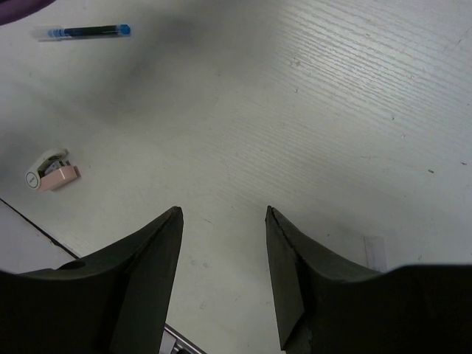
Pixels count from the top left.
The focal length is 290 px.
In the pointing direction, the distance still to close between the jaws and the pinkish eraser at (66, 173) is 14.8 cm.
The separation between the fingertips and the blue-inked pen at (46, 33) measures 35.4 cm.
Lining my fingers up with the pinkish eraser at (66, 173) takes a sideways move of 20.4 cm left.
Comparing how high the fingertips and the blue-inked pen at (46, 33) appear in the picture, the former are lower.
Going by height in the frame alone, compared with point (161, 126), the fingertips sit lower.
